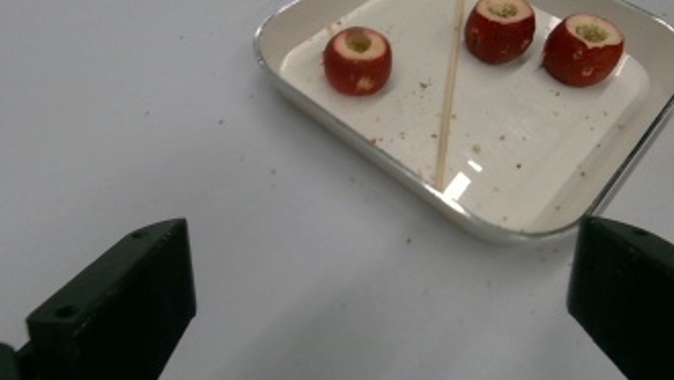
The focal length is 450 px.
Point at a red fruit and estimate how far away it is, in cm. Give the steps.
Location: (583, 52)
Edges: (566, 82), (599, 16)
Size in pixels = √((599 − 566)² + (82 − 16)²) = 74 px
Actual size ≈ 3.3 cm
Distance = focal length × actual size ÷ size in pixels = 450 × 3.3 ÷ 74 = 20.1 cm
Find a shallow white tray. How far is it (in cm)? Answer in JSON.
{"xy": [550, 139], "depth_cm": 18.2}
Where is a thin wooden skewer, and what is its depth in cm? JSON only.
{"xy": [442, 152], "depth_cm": 17.7}
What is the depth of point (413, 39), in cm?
21.2
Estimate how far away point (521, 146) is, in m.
0.180
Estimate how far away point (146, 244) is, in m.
0.079
